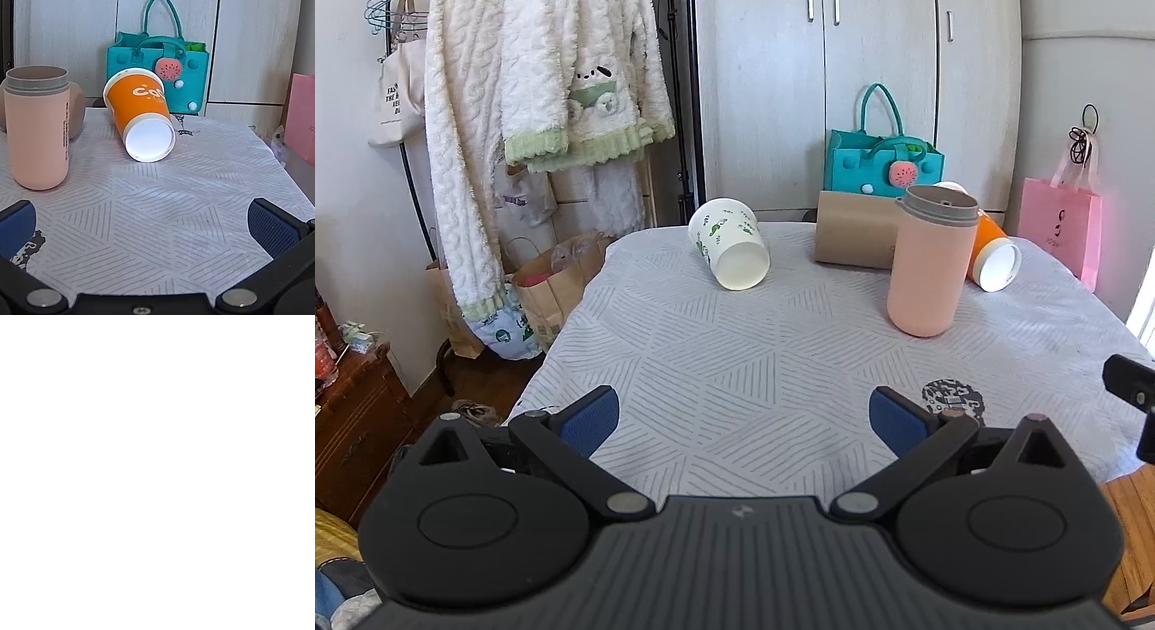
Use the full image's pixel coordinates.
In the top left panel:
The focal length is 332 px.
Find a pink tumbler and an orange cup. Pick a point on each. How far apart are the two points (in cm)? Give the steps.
Pink tumbler: pixel (37, 129), depth ≈ 27.7 cm
Orange cup: pixel (141, 114), depth ≈ 37.3 cm
Offset across the image ≈ 9.2 cm
Depth offset = 37.3 - 27.7 = 9.6 cm
Total distance = sqrt(offset across the image^2 + depth offset^2) = sqrt(9.2^2 + 9.6^2) = 13.3 cm
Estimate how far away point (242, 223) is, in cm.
29.0
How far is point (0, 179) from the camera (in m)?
0.319
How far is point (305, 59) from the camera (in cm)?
111.1
